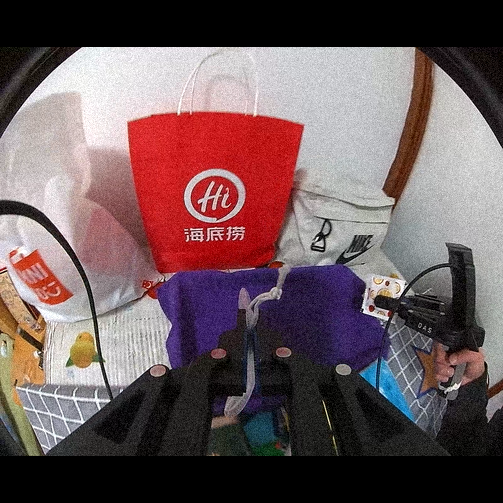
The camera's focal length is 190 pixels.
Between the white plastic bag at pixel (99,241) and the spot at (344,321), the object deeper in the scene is the spot at (344,321).
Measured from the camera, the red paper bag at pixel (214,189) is 0.244 meters away.
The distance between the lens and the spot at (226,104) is 0.256 meters.
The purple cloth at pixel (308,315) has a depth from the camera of 0.322 meters.
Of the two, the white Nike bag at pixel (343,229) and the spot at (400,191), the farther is the spot at (400,191).
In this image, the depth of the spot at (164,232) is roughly 0.280 meters.
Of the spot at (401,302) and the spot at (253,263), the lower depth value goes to the spot at (401,302).
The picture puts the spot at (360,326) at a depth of 0.305 meters.
